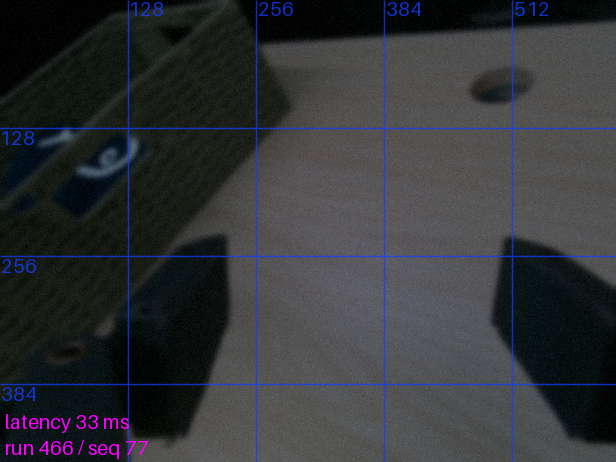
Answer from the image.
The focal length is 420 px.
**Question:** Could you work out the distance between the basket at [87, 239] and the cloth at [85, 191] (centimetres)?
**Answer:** 10

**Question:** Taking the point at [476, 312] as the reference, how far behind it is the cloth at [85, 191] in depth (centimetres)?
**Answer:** 19

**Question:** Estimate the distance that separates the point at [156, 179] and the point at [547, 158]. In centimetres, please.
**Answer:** 31

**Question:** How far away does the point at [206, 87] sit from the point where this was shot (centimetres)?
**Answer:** 38

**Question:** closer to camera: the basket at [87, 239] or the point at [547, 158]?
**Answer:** point at [547, 158]

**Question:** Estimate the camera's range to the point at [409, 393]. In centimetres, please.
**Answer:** 22

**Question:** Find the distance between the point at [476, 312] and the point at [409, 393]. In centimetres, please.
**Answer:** 6

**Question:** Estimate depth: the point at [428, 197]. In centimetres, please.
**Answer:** 30

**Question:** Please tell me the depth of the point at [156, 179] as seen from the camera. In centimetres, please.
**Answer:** 37

